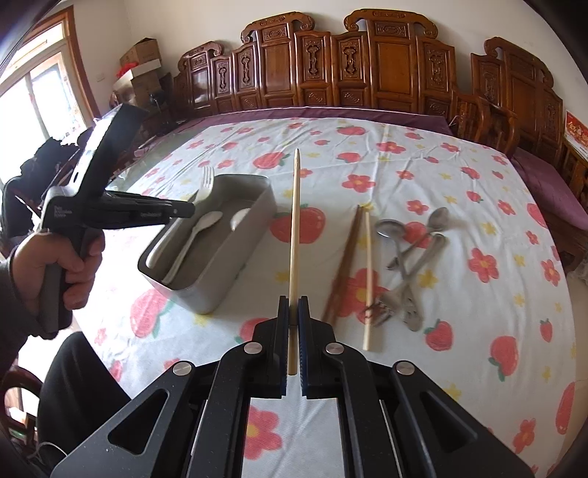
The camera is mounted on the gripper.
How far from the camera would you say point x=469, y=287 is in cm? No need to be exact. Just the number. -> 21
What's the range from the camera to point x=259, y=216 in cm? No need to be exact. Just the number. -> 30
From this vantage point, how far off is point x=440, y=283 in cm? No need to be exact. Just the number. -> 22
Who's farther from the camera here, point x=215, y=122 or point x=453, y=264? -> point x=215, y=122
